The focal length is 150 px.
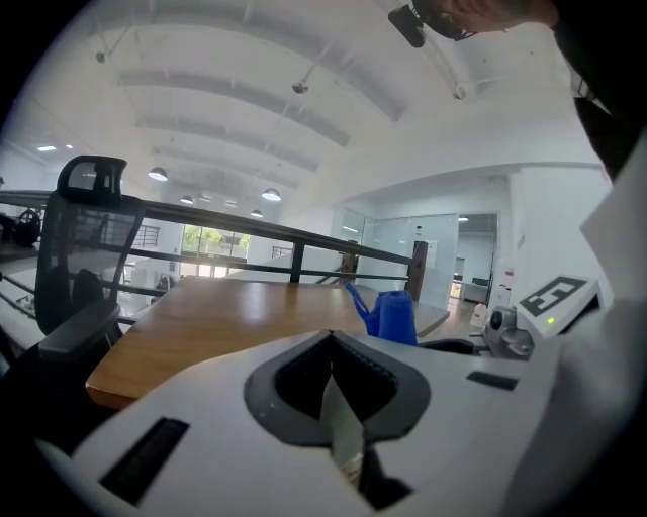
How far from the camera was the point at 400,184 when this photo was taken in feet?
6.75

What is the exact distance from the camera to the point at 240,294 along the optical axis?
0.46 meters

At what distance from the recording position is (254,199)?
588.3 cm

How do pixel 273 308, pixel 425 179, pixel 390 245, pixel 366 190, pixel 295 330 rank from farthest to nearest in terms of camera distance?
1. pixel 390 245
2. pixel 366 190
3. pixel 425 179
4. pixel 273 308
5. pixel 295 330

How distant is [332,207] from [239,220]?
11.061 ft

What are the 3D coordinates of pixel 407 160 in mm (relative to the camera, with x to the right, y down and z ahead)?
(1245, -1493, 1918)

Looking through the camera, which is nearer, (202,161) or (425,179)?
(425,179)

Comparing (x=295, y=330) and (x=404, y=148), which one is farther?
(x=404, y=148)

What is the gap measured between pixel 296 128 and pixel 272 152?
1.17 m

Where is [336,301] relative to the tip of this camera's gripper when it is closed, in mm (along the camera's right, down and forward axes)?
(33, 114, 469)

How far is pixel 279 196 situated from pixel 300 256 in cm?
361.2

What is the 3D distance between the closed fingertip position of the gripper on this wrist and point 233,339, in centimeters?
21.6

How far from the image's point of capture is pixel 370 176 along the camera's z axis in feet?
8.41

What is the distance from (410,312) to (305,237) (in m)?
0.79

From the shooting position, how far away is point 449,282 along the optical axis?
283.0 cm

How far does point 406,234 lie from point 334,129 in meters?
3.20

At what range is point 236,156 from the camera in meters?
3.62

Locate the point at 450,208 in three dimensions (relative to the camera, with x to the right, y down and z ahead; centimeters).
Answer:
(286.8, -115.0, 285.4)

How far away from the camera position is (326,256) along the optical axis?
8.953 feet

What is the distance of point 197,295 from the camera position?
13.96 inches

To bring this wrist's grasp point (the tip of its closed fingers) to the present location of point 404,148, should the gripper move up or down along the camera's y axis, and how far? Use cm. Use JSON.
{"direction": "up", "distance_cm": 179.9}

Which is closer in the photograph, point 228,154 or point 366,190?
point 366,190

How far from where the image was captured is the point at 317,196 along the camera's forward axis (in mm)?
4155

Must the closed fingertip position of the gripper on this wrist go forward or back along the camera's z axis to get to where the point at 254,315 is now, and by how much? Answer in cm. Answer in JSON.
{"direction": "forward", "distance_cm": 22.3}

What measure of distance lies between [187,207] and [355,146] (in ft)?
11.95

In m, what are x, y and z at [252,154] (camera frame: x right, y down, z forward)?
(-2.104, -2.977, 3.653)

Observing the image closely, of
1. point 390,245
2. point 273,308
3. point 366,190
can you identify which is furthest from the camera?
point 390,245
